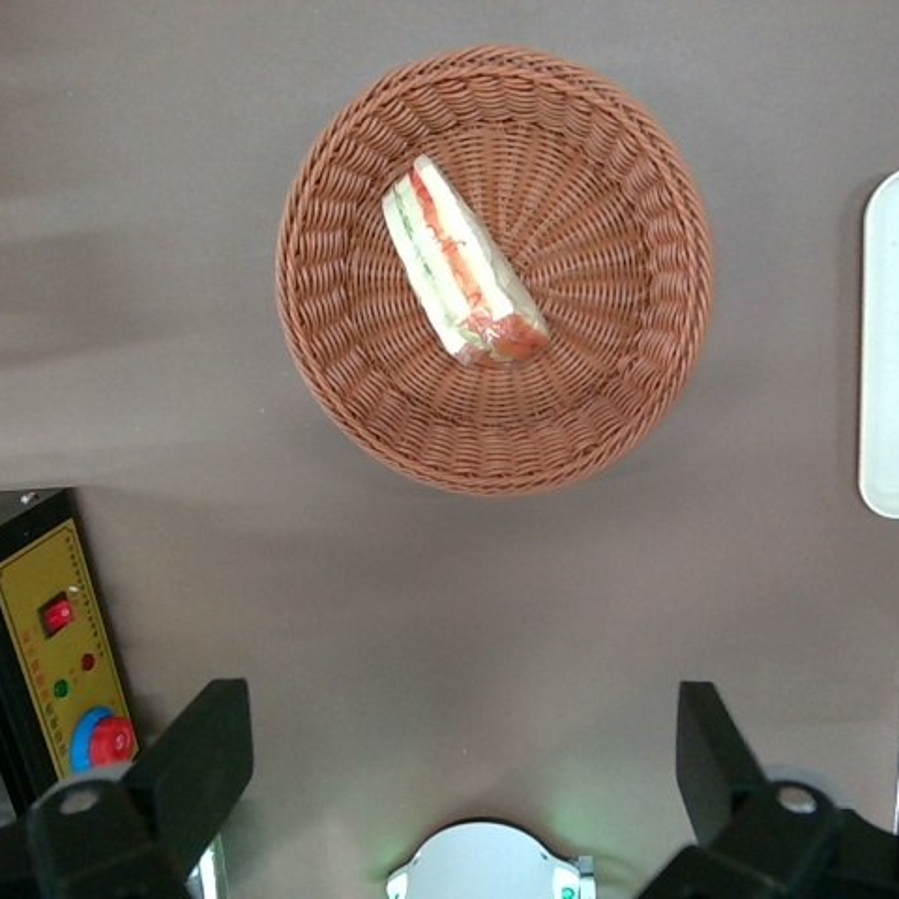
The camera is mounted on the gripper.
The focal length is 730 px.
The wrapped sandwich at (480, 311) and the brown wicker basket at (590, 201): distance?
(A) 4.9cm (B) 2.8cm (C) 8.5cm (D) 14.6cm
(D) 14.6cm
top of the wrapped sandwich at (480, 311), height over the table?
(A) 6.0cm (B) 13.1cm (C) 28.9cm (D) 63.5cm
(B) 13.1cm
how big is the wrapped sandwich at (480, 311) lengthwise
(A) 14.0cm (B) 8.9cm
(A) 14.0cm
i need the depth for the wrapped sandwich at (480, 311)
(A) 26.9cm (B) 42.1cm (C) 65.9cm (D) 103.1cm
(B) 42.1cm
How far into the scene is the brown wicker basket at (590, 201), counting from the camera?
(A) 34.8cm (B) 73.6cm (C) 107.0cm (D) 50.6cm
(D) 50.6cm
